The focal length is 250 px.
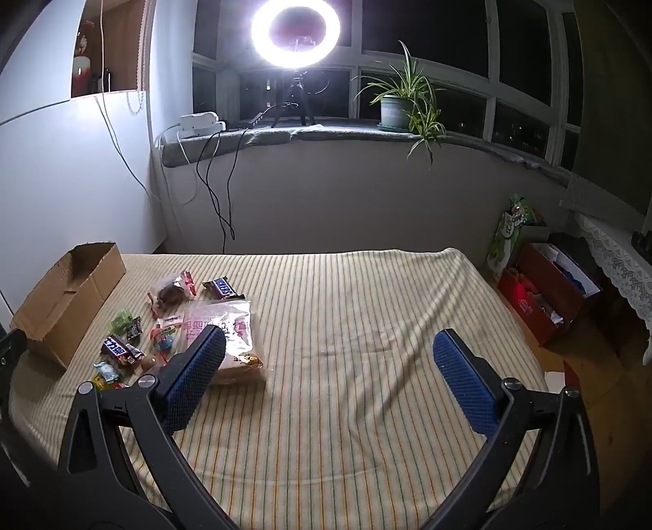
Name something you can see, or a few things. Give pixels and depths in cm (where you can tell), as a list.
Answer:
- bread bag [228,330]
- box [61,301]
- striped cloth [366,309]: 32.6 cm
- potted plant [397,108]: 61.0 cm

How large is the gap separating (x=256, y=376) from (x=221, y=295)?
0.443 ft

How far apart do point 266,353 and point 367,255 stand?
245mm

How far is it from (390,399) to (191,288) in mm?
305

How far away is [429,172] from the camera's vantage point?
2.175ft

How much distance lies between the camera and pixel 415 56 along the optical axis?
1.023 meters

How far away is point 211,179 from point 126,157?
282mm

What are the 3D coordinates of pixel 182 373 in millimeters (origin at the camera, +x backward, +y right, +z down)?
(-69, -50, 40)

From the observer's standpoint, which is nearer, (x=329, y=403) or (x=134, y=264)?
(x=329, y=403)

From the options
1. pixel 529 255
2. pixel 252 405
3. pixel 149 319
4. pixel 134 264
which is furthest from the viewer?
pixel 529 255

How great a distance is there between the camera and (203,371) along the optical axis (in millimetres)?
82

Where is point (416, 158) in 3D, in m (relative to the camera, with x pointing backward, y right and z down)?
(-0.642, 0.254, -0.283)

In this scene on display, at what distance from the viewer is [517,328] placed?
0.271 meters

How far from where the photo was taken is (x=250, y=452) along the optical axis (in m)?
0.163

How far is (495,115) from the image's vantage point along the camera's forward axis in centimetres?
115.3

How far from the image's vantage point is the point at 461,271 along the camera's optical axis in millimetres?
380

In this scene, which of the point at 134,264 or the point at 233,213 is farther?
the point at 233,213

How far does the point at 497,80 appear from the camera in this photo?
1017mm
